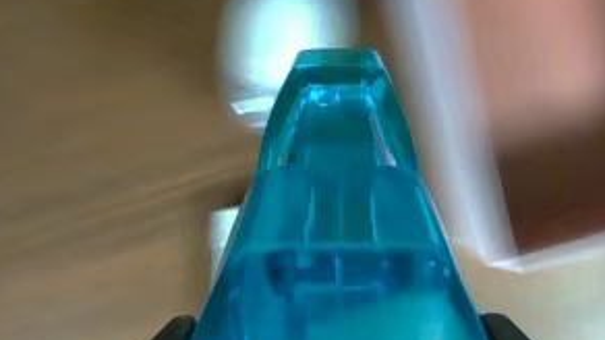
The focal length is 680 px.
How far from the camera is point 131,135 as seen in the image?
0.417 m

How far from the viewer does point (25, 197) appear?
0.418m

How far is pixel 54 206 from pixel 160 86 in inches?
3.78

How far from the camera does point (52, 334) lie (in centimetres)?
42.5

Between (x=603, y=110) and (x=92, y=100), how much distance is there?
1.062ft

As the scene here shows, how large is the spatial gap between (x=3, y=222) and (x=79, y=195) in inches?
1.87

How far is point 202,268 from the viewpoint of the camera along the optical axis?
0.425 meters

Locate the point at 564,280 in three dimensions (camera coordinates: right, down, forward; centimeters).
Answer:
(17.1, 7.2, 43.3)

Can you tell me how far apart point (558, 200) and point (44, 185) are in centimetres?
32.1

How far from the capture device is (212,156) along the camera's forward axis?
0.420m

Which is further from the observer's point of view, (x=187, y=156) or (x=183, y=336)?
(x=187, y=156)

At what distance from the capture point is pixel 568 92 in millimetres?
423

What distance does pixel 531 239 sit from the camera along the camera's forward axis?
374 millimetres

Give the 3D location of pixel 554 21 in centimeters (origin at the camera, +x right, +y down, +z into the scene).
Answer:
(16.3, -9.6, 41.9)

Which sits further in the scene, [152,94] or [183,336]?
[152,94]

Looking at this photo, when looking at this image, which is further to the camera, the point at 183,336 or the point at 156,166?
the point at 156,166

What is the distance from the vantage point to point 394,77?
0.419 meters

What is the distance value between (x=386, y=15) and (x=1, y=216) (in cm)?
26.4

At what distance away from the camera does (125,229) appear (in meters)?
0.422

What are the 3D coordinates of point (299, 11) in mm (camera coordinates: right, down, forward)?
(-2, -99, 415)

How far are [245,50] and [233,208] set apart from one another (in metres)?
0.098
